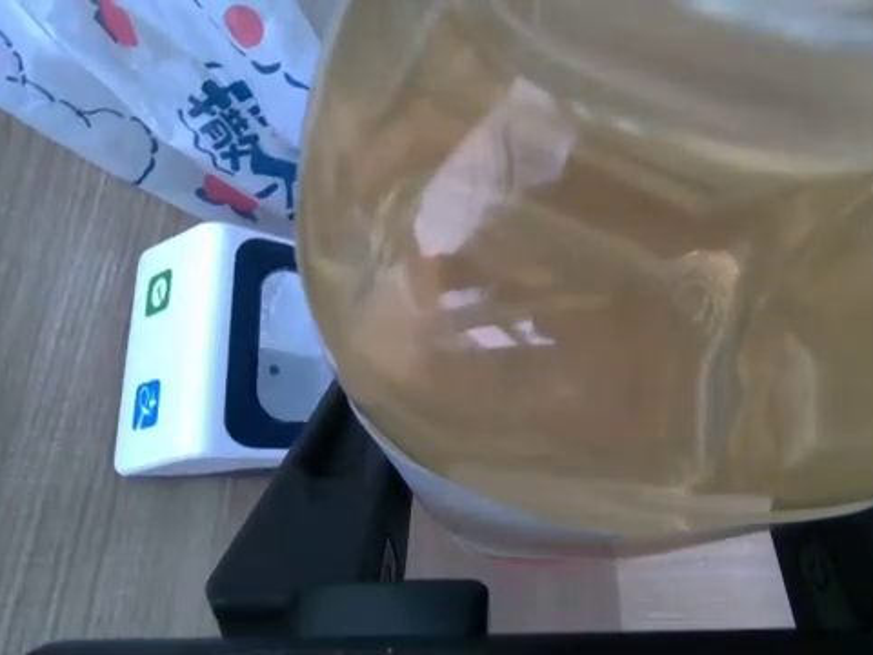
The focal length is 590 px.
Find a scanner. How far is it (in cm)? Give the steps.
Position in the image: (195, 372)
Opposite edges: (214, 474), (245, 228)
Size in pixels = sqrt((245 - 214)**2 + (474 - 228)**2) = 248 px
Real size ~ 9.4 cm
Distance = focal length * real size / size in pixels = 590 * 9.4 / 248 = 22.4 cm
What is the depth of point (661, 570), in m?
0.47
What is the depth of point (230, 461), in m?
0.21
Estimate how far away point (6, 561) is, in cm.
19.2
